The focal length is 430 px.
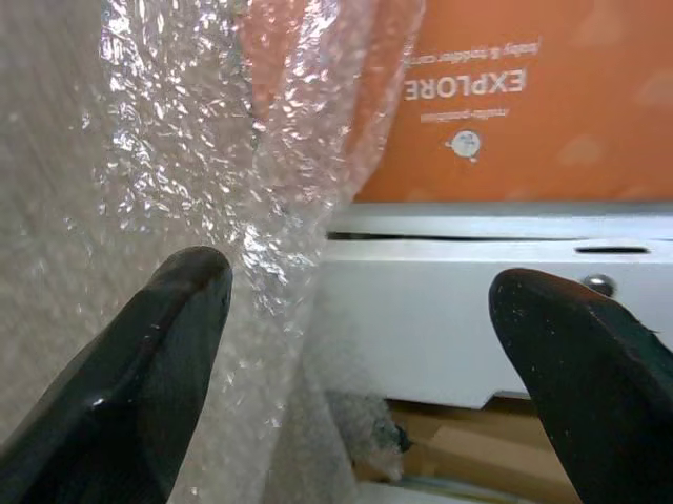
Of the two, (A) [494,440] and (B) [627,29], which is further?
(A) [494,440]

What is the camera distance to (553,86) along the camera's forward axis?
23.0 cm

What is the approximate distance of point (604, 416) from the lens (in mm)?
68

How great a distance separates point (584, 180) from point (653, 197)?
0.04m

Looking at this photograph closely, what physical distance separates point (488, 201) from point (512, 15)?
0.10m

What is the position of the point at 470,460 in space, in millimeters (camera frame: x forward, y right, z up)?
(417, 127, -205)

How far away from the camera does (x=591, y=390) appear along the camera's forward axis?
70 mm

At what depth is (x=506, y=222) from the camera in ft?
0.92

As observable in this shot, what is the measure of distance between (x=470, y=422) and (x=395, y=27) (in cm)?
34.5

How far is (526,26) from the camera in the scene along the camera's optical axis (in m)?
0.22

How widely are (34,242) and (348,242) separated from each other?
202mm

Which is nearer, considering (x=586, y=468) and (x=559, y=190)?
(x=586, y=468)

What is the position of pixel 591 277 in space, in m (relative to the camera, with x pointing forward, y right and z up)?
(0.262, 0.154, -0.016)

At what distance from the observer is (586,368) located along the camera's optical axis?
0.233 ft

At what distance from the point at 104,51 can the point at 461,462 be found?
43.8cm

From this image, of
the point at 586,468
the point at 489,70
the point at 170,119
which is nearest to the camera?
the point at 586,468

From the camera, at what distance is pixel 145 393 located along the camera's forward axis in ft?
0.20

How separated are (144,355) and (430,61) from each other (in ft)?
0.74

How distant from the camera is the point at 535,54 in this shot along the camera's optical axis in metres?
0.22

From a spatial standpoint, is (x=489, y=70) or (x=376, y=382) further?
(x=376, y=382)

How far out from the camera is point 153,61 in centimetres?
15.6

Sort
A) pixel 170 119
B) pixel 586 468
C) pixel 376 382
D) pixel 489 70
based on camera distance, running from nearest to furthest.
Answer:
pixel 586 468
pixel 170 119
pixel 489 70
pixel 376 382

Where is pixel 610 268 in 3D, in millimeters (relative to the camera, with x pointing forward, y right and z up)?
(257, 163, -10)
